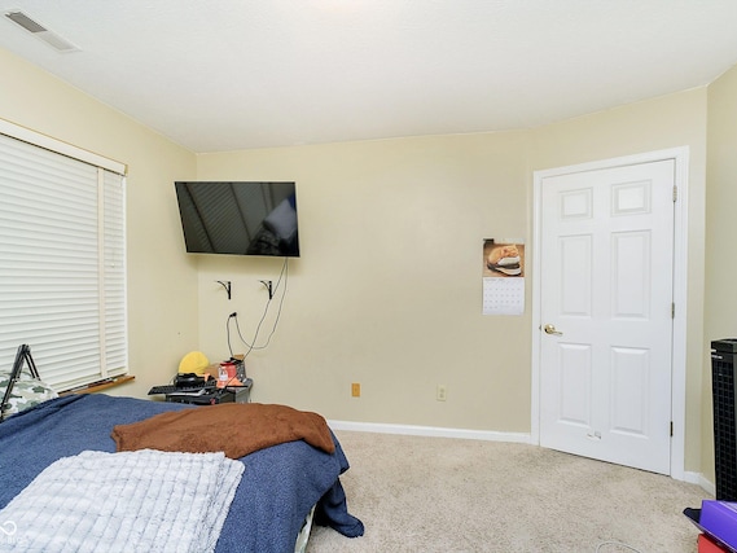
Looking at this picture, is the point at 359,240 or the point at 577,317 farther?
the point at 359,240

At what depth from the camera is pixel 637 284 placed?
7.20ft

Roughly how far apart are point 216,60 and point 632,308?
295 cm

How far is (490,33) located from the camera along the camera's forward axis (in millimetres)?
1580

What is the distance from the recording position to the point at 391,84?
79.9 inches

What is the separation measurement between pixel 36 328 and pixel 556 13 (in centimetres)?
309

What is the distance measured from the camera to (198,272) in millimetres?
3238

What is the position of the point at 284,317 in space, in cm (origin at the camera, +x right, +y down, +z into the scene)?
(-75, 37, 308)

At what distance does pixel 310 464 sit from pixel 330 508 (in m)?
0.47

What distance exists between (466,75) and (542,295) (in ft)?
5.36

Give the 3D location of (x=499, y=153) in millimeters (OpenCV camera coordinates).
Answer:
(1048, -981, 2661)

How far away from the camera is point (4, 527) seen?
84 cm

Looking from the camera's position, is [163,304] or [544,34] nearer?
[544,34]

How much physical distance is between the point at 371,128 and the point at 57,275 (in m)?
2.26

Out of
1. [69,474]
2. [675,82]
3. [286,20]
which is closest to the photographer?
[69,474]

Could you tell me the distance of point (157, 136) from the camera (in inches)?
110

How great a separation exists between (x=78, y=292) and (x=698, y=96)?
404 cm

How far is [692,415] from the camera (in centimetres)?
204

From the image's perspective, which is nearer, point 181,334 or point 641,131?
point 641,131

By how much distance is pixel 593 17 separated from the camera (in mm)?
1464

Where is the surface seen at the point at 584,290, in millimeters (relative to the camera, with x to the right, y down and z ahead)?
(1563, 102, 2377)

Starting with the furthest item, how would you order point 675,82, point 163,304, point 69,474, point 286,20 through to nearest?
1. point 163,304
2. point 675,82
3. point 286,20
4. point 69,474

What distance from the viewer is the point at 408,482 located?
215 cm
